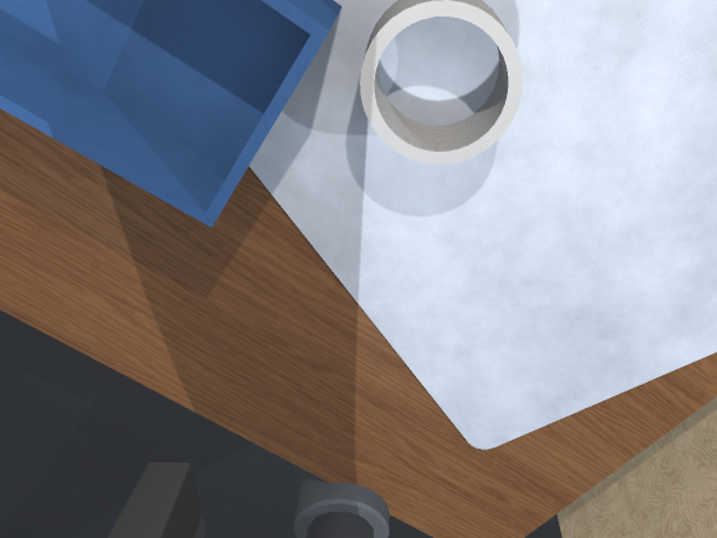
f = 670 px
[INFO] gap fingertips the roll of tape at pixel 459,133: 0.33 metres
[INFO] distance, fingertips to the point at 329,156: 0.36 metres
[INFO] the bin at pixel 160,78 approach-axis distance ahead of gripper: 0.34 metres
[INFO] forward reach from the gripper tips to the point at 542,274: 0.35 metres
[INFO] the bin at pixel 160,78 sideways correction: Left: 0.17 metres
[INFO] sideways offset of the point at 542,274 from fingertips: Right: 0.08 metres
